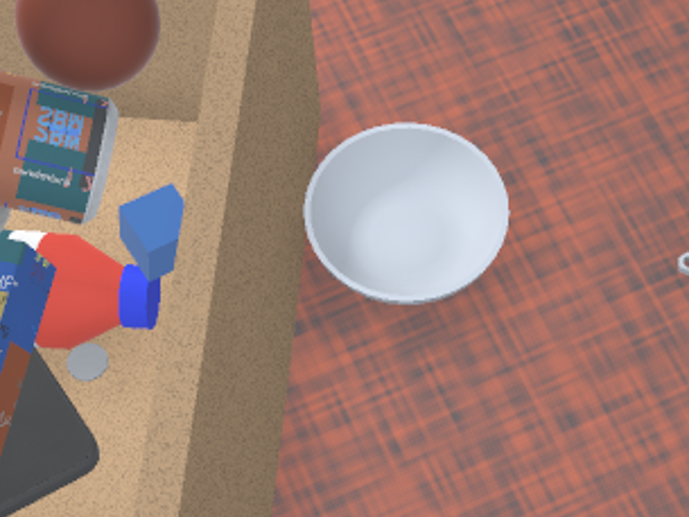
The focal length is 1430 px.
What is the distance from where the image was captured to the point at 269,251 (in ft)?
1.988

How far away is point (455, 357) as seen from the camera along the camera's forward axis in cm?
69.9

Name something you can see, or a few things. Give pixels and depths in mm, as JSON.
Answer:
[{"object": "bowl", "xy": [405, 213], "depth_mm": 734}, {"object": "ball", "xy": [86, 19], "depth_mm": 564}]

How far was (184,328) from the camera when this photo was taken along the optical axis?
46.9 centimetres

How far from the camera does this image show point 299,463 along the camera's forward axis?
0.677 meters
